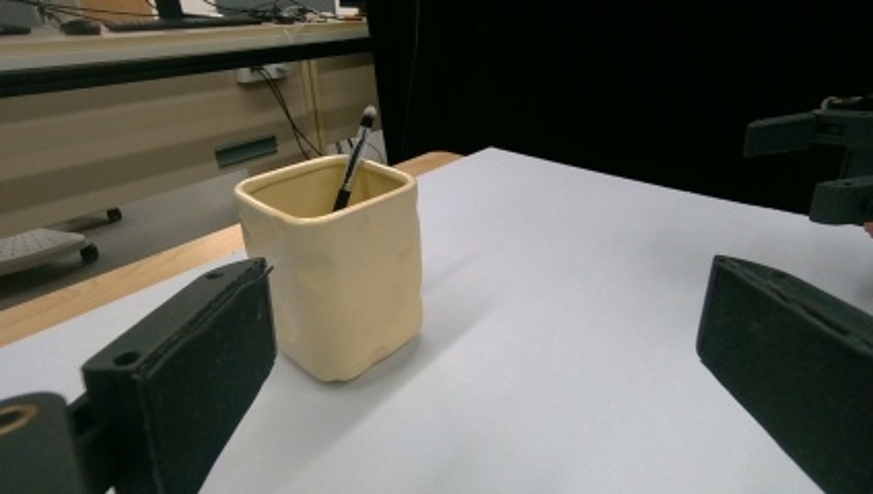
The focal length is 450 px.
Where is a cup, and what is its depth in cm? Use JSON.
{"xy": [340, 254], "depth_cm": 21.8}
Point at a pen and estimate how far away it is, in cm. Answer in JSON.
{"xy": [367, 118], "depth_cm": 27.2}
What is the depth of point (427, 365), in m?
0.28
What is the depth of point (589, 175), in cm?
55.5
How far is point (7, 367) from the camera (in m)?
0.28
